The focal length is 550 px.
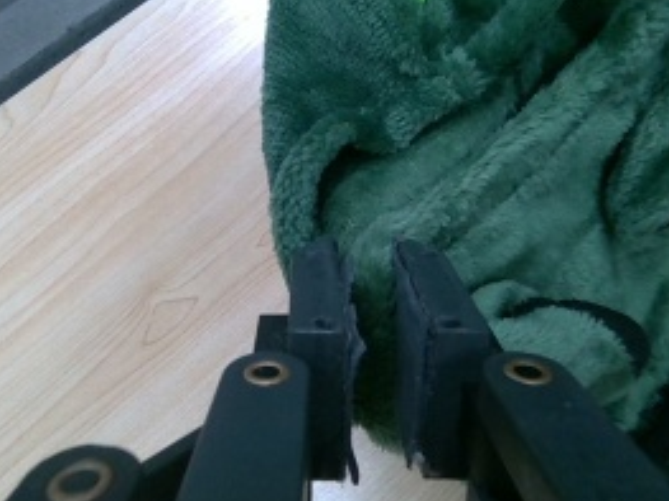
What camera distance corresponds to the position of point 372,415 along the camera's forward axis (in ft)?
0.314

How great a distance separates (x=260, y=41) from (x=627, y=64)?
10.17 inches

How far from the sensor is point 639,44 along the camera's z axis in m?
0.109

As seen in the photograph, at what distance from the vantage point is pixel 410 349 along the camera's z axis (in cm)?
8.3

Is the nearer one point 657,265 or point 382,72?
point 382,72

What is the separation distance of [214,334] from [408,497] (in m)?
0.105

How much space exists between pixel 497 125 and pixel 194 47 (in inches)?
10.52

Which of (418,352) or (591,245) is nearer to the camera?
(418,352)

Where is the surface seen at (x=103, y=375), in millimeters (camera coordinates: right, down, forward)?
(-103, 56, 239)

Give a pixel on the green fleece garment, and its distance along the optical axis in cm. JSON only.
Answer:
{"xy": [555, 151], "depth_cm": 10.5}

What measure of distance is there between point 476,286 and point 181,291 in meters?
0.183

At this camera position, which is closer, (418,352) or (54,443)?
(418,352)

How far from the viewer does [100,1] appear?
113.0cm

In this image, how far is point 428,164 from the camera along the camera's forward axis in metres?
0.103

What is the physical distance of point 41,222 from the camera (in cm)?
27.8

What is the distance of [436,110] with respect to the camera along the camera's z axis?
106 millimetres

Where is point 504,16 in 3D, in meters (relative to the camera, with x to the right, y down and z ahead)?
(0.031, -0.043, 0.102)

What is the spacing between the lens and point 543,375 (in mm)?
68
